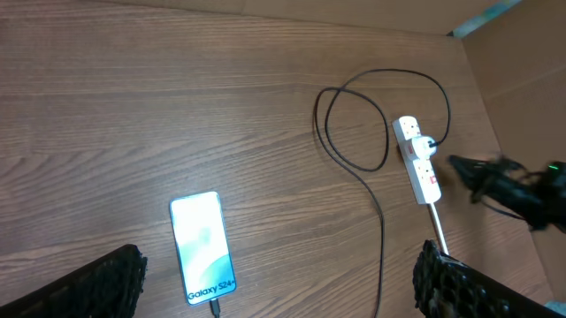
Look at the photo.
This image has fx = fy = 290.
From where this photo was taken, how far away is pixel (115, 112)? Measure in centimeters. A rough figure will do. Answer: Approximately 44 cm
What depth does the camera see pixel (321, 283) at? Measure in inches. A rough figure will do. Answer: Approximately 20 in
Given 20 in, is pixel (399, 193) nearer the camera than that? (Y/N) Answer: N
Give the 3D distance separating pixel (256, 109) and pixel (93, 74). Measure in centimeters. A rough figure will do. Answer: Approximately 27 cm
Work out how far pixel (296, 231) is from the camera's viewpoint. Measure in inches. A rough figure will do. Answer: Approximately 20 in
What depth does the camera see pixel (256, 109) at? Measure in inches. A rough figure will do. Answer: Approximately 21 in
